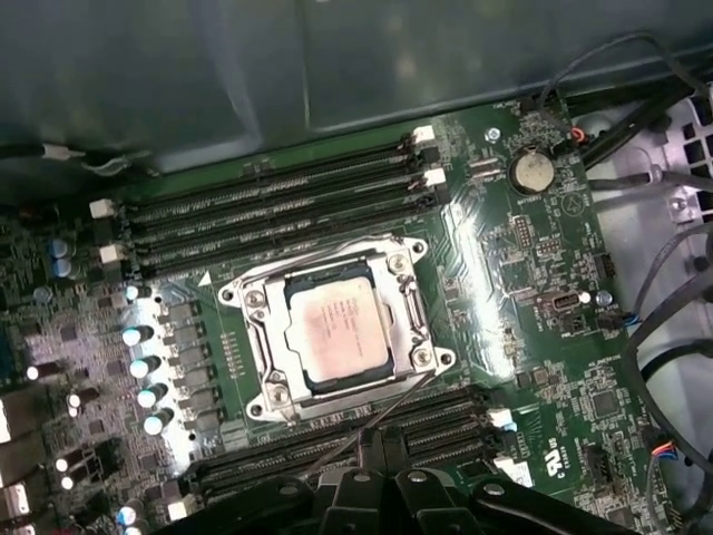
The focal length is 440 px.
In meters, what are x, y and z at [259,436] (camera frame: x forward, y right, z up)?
(0.210, -0.046, -0.078)

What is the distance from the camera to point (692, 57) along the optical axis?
23.2 centimetres

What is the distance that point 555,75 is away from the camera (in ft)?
0.712

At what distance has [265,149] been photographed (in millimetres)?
215

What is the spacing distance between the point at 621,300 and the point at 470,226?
0.098 m

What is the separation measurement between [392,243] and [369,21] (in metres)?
0.105

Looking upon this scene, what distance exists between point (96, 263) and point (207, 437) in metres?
0.098

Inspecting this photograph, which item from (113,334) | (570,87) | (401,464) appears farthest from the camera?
(570,87)

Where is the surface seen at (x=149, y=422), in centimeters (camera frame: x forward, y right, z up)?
(19.8, -9.3, -6.8)

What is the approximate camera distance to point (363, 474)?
0.108 m

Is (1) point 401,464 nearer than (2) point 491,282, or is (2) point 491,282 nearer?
(1) point 401,464

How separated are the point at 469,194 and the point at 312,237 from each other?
8.2 centimetres

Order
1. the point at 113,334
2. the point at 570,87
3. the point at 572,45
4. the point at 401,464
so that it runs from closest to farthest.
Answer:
the point at 401,464 → the point at 572,45 → the point at 113,334 → the point at 570,87

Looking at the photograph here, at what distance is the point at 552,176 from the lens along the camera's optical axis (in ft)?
0.725

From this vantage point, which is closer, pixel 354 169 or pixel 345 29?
pixel 345 29

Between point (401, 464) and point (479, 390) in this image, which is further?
point (479, 390)

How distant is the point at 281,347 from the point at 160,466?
8.0 centimetres

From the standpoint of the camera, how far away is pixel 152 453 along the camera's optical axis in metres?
0.206

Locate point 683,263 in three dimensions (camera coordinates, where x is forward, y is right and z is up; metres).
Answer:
(0.247, 0.186, 0.006)

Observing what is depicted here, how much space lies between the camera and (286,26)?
0.412 feet

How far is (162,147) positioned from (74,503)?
0.550 ft

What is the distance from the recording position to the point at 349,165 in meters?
0.216

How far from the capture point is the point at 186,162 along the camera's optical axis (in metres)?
0.210
